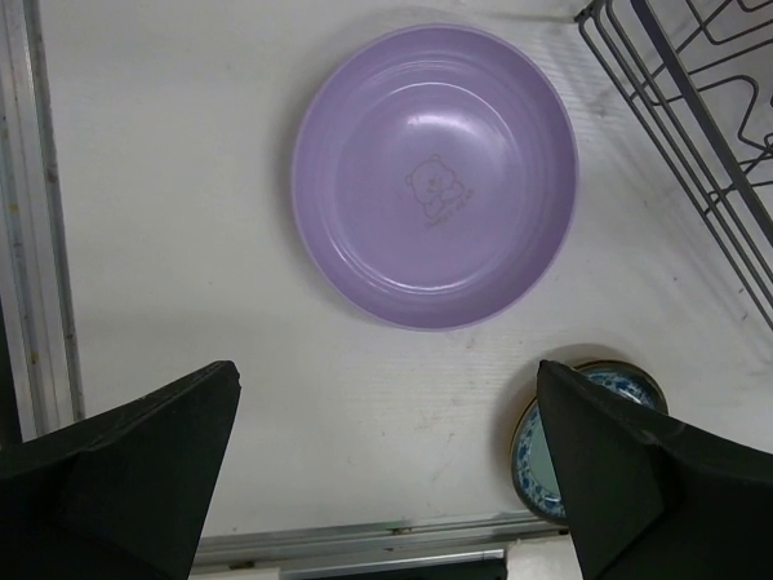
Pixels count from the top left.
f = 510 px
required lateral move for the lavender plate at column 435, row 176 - Right.
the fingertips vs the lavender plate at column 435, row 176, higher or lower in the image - Lower.
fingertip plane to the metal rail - 18.3 centimeters.
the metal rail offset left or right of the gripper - 25.0 centimeters left.
